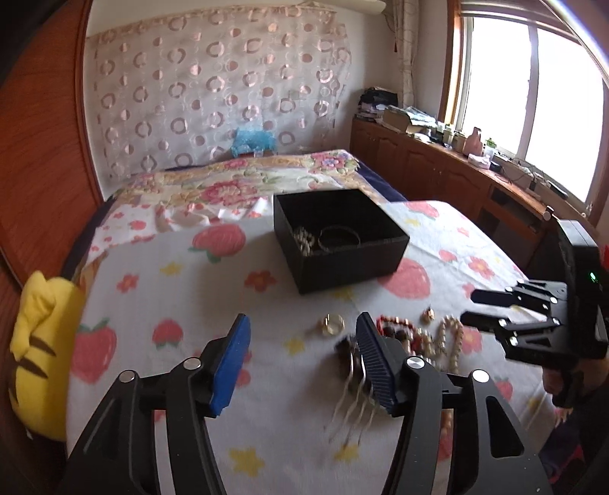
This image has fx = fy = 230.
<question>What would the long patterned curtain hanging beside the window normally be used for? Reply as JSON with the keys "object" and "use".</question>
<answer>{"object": "curtain", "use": "covering a window to block light and give privacy"}</answer>
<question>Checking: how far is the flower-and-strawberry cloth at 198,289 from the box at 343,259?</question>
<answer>6.3 inches</answer>
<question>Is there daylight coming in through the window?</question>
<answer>Yes, bright daylight.</answer>
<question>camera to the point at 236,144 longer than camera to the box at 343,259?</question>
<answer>yes</answer>
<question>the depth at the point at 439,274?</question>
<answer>11.1 inches</answer>
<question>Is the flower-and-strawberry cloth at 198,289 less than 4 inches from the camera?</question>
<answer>no</answer>
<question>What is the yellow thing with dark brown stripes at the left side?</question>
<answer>A plush toy</answer>
